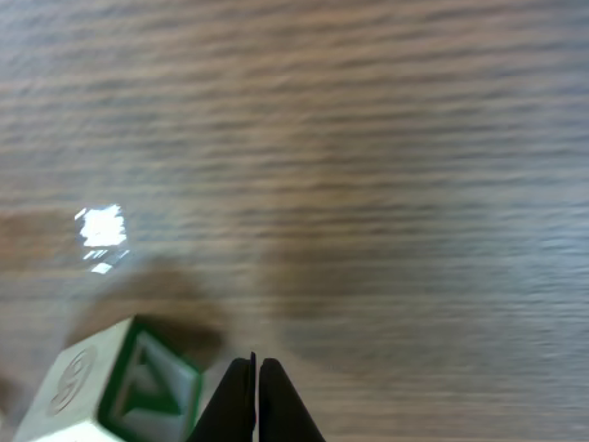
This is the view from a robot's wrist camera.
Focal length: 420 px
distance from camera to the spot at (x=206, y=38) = 66 mm.
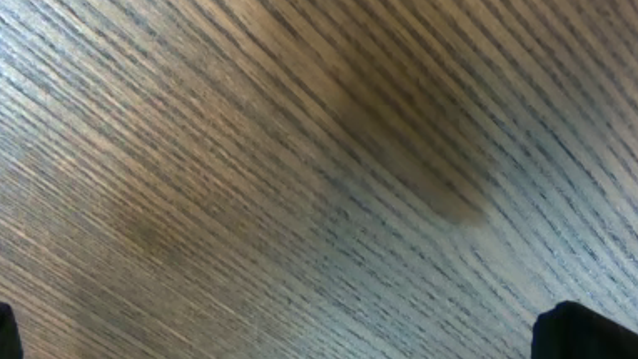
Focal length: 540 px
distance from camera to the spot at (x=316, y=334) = 128 mm.
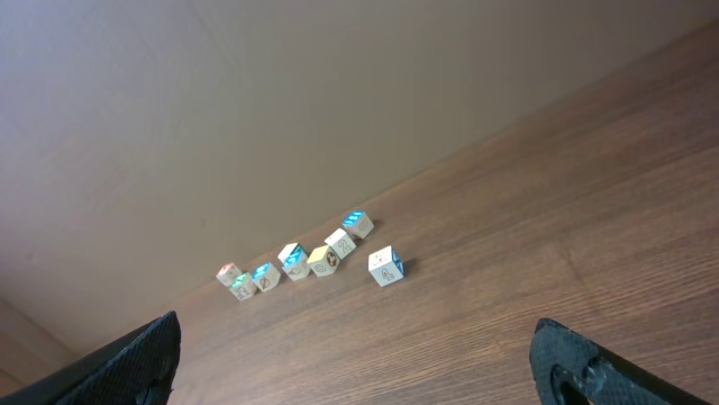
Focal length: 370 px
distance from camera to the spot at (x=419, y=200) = 543 mm.
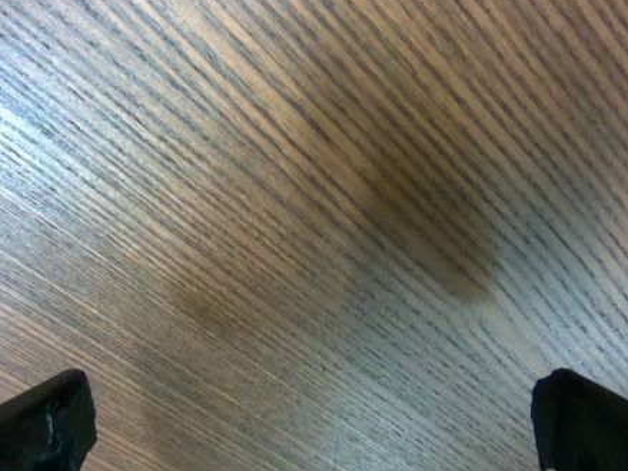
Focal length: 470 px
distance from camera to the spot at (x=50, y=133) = 98 mm.
